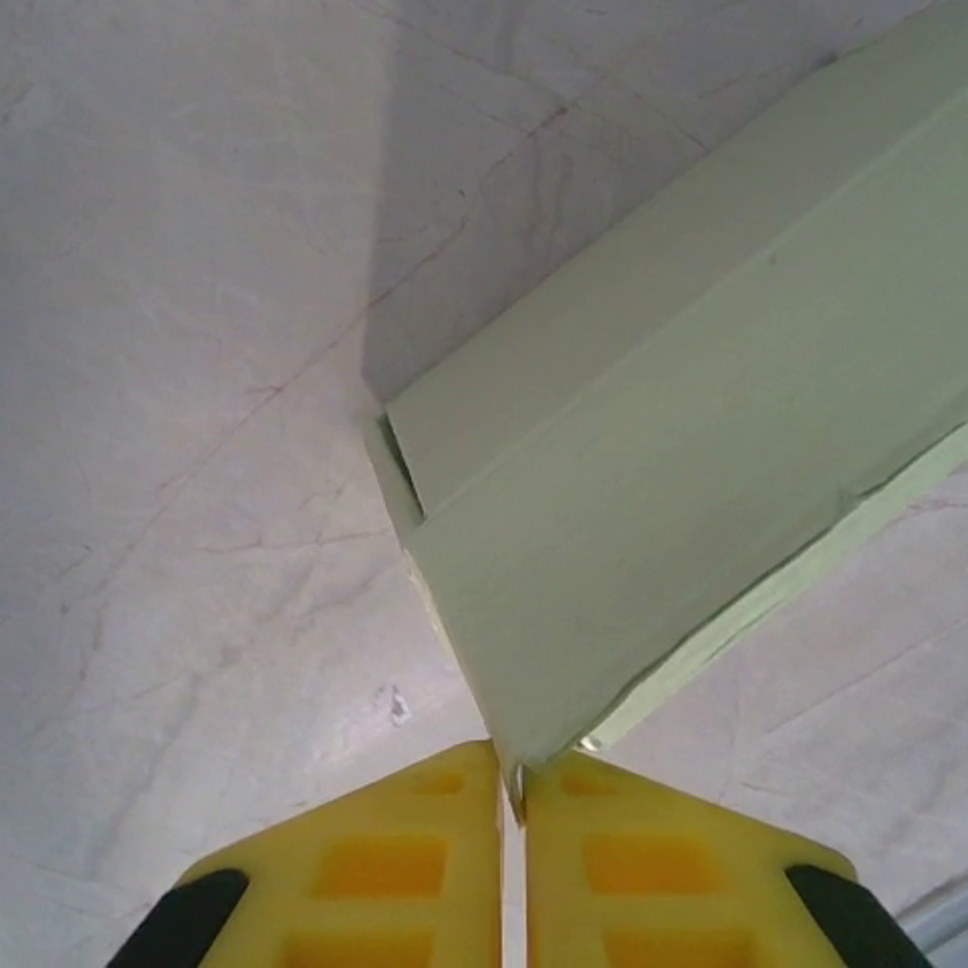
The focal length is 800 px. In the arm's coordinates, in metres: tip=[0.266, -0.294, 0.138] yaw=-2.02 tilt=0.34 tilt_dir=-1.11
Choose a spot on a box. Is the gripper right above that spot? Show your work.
Box: at (741, 444)
Where the gripper would land: (414, 537)
Offset right in the picture ~ 0.028 m
Offset up in the picture ~ 0.039 m
Picture right, in the arm's axes = (cos(yaw), sin(yaw)) = (cos(-2.02), sin(-2.02)) = (-0.434, -0.901)
Picture up, in the arm's axes = (-sin(yaw), cos(yaw)) = (0.901, -0.434)
Move = offset right * picture right + offset up * picture up = 0.028 * (-0.434, -0.901) + 0.039 * (0.901, -0.434) = (0.023, -0.042) m
Target = tip + move = (0.266, -0.294) + (0.023, -0.042) = (0.289, -0.336) m
Distance to move = sqrt(0.023**2 + (-0.042)**2) = 0.048 m
Lined up (within 0.02 m)? 0.048 >= 0.02, so no
